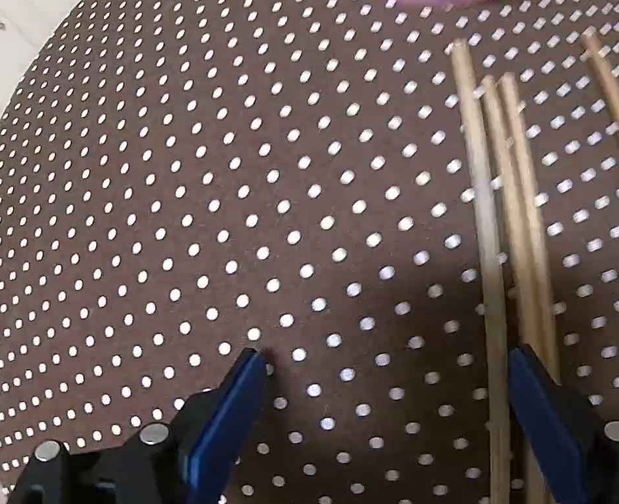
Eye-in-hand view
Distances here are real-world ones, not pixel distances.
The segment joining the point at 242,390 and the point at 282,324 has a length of 0.031 m.
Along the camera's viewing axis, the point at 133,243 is 0.144 m out.
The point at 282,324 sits 0.127 m from the camera.
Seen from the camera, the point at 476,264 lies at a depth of 0.118 m.
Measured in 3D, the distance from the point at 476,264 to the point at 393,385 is 0.046 m.
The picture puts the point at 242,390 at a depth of 0.100 m.
